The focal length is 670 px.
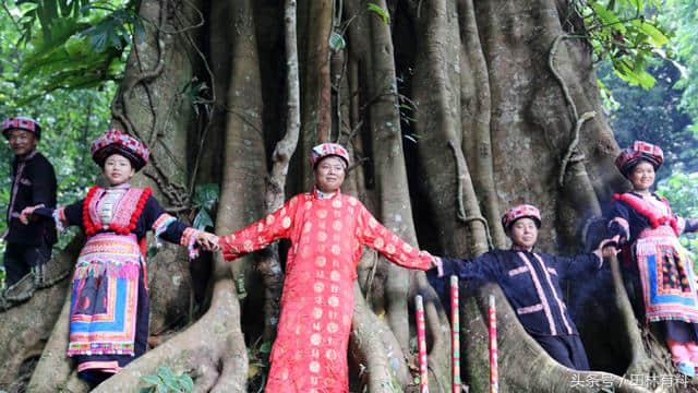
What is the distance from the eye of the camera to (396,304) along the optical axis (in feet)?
14.4

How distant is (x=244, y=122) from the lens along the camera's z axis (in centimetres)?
514

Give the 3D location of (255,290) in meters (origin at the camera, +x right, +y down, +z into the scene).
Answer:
(-0.63, 0.64, 4.55)

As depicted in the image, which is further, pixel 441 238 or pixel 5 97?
pixel 5 97

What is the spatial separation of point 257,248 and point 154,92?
5.85 feet

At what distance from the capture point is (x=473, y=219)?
15.7 ft

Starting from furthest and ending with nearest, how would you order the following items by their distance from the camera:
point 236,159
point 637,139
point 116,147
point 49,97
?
point 637,139 → point 49,97 → point 236,159 → point 116,147

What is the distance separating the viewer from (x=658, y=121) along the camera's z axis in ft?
62.0

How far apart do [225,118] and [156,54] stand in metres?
0.72

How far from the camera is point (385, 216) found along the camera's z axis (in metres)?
4.73

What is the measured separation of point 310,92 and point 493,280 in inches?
75.4

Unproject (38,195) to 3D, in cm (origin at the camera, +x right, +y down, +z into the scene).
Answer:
(-209, 0, 454)

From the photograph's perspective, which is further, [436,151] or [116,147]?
[436,151]

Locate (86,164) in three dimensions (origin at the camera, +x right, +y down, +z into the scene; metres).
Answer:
(-4.07, -0.50, 10.46)

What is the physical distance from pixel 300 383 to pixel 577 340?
1868 mm

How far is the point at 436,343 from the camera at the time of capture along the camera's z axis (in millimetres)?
4324

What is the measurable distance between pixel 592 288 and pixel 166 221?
2.95 metres

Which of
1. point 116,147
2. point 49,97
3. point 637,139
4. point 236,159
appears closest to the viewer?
point 116,147

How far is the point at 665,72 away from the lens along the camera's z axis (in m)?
18.9

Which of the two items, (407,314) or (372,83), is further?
(372,83)

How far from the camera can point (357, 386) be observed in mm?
3953

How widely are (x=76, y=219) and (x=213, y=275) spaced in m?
0.89

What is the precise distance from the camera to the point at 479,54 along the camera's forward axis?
5930 millimetres
